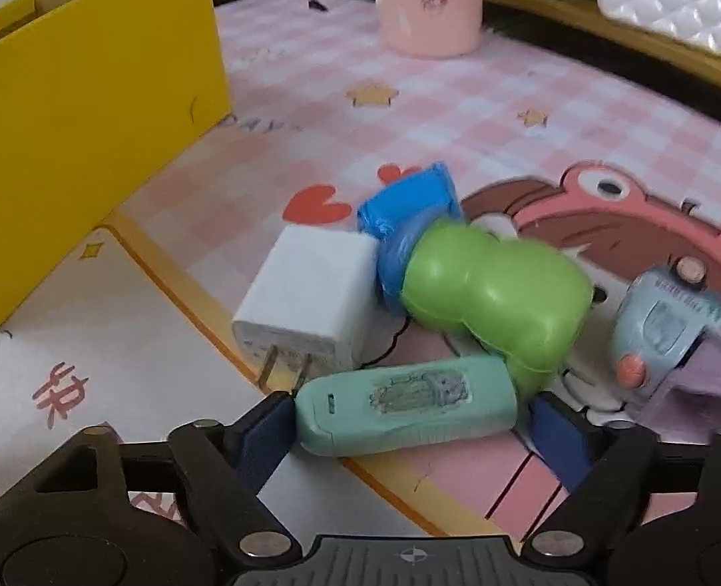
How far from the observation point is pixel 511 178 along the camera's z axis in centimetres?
24.8

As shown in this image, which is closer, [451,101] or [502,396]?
[502,396]

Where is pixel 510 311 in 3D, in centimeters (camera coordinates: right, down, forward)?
(4.5, 0.6, 14.7)

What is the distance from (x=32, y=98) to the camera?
0.594 ft

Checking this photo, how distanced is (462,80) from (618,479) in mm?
322

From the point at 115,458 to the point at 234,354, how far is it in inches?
4.22

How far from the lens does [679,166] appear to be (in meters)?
0.253

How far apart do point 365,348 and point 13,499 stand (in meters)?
0.135

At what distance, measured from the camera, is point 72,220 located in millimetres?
229

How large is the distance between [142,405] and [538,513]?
0.142 meters

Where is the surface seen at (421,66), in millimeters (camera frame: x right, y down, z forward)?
(44, -174, 353)

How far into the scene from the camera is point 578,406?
0.516 ft

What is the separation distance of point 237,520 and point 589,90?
1.208 feet

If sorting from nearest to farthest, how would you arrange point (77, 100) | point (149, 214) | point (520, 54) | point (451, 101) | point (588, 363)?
point (588, 363), point (77, 100), point (149, 214), point (451, 101), point (520, 54)

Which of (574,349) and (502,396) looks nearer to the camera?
(502,396)

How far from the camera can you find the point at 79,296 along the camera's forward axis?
211mm

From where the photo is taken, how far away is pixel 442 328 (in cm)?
16.6

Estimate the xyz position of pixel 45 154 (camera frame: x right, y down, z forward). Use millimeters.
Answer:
(-155, -65, 200)

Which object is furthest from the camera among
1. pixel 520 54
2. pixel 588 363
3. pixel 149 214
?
pixel 520 54

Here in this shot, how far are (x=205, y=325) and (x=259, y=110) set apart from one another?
185 millimetres

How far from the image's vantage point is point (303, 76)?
1.158 ft

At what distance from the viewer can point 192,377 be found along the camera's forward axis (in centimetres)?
17.8

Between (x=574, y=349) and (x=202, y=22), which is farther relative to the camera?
(x=202, y=22)
